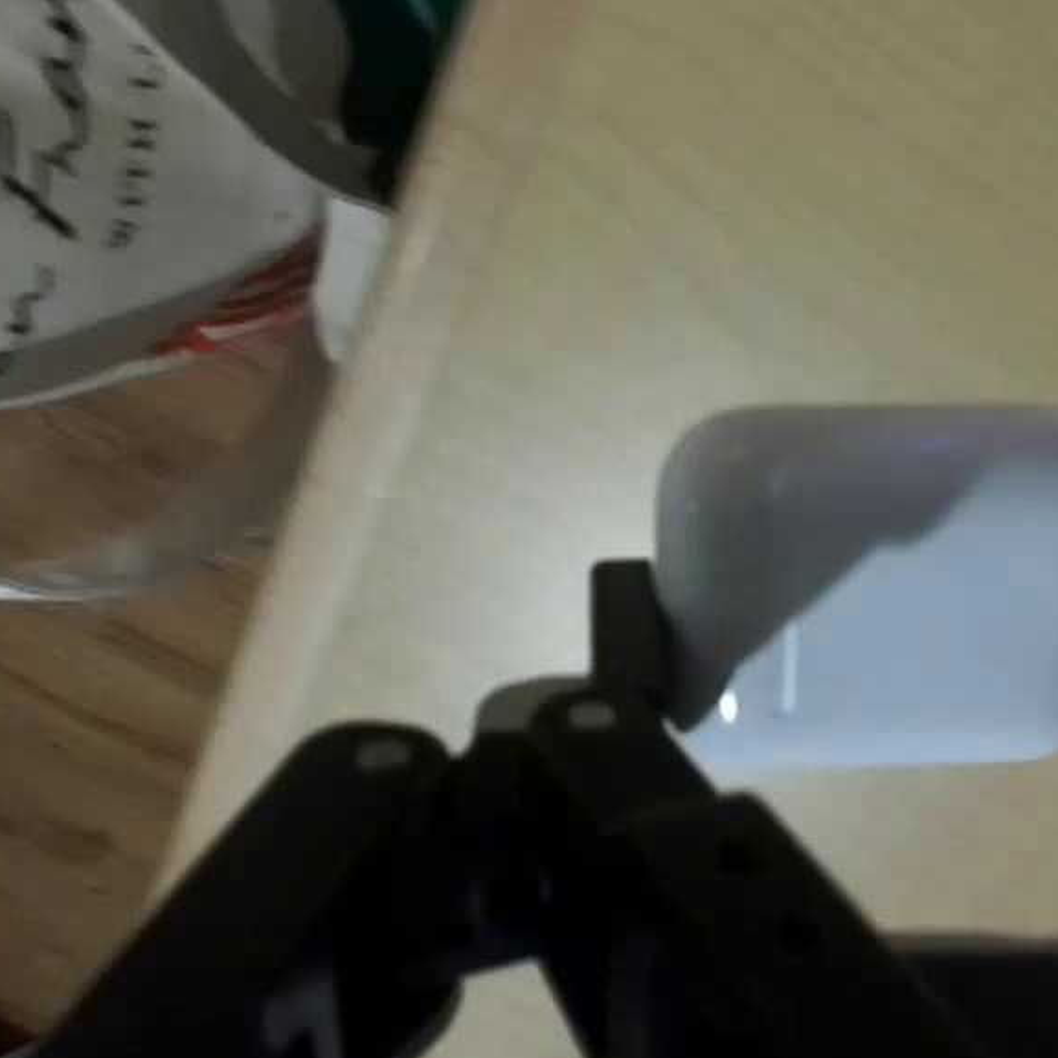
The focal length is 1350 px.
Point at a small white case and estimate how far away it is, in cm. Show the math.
Position in the image: (904, 588)
Opposite edges: (888, 406), (893, 766)
Size in pixels = √((893 − 888)² + (766 − 406)²) = 360 px
True size ≈ 4.2 cm
Distance = focal length × true size / size in pixels = 1350 × 4.2 / 360 = 15.8 cm
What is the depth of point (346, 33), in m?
0.40
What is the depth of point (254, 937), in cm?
9.4
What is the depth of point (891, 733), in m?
0.16
